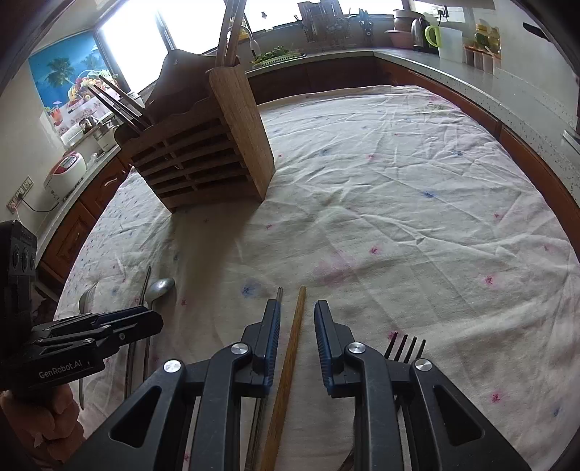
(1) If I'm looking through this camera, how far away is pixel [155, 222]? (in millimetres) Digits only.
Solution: 260
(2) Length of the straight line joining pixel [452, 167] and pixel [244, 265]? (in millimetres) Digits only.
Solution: 232
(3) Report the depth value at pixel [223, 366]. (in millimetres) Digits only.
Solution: 65
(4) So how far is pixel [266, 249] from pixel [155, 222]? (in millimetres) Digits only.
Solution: 188
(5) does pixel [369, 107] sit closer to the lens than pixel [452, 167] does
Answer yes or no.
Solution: no
